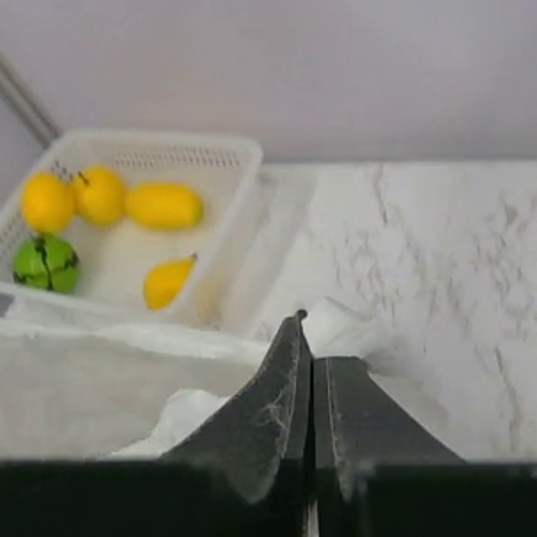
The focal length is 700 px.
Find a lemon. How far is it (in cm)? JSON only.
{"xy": [46, 195], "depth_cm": 89.3}
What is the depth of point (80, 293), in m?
0.917
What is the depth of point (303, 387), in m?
0.106
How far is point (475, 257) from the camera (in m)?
0.769
